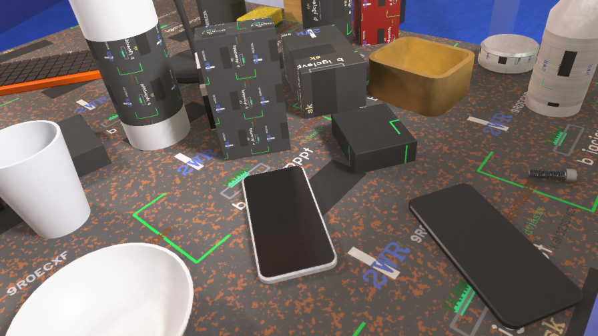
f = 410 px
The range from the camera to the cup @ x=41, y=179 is 40 cm.
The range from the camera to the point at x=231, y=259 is 40 cm.
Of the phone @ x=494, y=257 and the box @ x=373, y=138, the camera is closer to the phone.
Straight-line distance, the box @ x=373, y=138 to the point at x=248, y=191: 16 cm.
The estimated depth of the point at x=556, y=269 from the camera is 35 cm.
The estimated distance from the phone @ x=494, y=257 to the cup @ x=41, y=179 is 43 cm.
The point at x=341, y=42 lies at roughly 62 cm from the camera.
